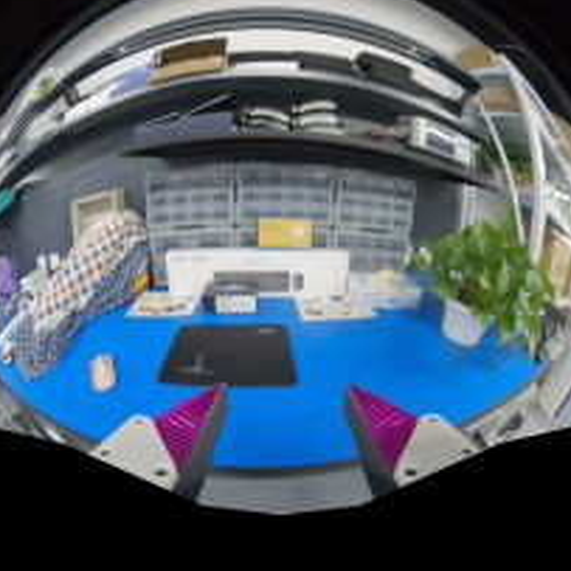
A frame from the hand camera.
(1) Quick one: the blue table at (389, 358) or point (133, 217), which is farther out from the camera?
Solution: Point (133, 217) is the more distant one.
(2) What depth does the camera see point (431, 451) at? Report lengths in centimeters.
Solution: I'd estimate 6.4 cm.
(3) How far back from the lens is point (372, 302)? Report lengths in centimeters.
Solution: Somewhere near 69.0 cm.
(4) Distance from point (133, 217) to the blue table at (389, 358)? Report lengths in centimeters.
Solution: Estimated: 85.6 cm.
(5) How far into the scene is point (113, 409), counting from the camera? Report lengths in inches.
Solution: Somewhere near 12.0 in.
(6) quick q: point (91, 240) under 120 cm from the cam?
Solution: Yes.
